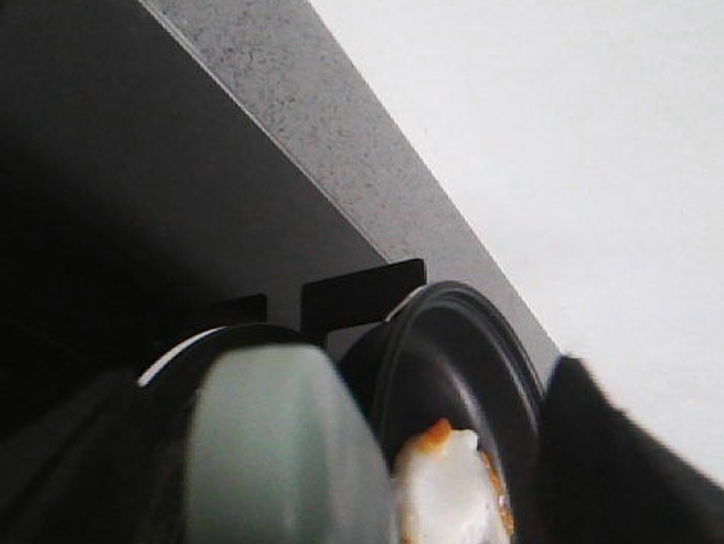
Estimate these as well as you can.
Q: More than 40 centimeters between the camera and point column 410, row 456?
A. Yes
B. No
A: B
